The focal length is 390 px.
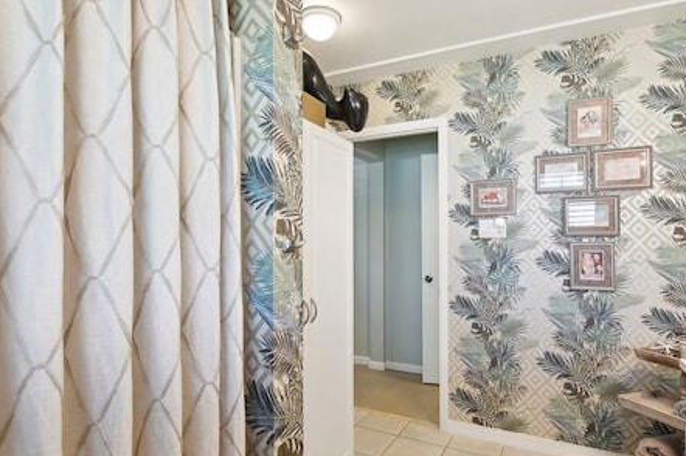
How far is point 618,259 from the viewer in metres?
2.16

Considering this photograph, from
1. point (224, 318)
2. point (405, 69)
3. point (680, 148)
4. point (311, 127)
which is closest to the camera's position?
point (224, 318)

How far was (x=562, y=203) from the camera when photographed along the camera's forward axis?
90.2 inches

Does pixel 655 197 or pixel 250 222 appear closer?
pixel 250 222

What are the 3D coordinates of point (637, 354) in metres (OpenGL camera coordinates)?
(1.50, -0.65, -1.91)

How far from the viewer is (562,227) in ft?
7.50

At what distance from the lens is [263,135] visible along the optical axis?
111cm

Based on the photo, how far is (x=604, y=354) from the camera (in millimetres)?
2139

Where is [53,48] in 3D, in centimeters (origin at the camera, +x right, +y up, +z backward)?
(-47, 29, -66)

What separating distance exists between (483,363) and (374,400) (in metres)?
1.07

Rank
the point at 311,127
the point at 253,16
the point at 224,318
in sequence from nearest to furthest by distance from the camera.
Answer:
the point at 224,318
the point at 253,16
the point at 311,127

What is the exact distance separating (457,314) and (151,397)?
6.99ft

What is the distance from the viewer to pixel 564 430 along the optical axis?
2.20 metres

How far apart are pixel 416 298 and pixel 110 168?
3.38 meters

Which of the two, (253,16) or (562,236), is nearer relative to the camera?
(253,16)

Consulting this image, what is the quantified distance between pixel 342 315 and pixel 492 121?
1.59 metres

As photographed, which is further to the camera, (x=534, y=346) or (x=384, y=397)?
(x=384, y=397)

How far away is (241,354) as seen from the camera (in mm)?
954

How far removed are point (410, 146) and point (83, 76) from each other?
336cm

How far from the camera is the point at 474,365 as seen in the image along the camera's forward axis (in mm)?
2467

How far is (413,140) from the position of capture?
3.82 meters

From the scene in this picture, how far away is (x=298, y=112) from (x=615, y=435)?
2.43 m

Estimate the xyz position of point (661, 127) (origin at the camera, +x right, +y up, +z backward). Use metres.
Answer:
(1.73, 0.53, -2.12)
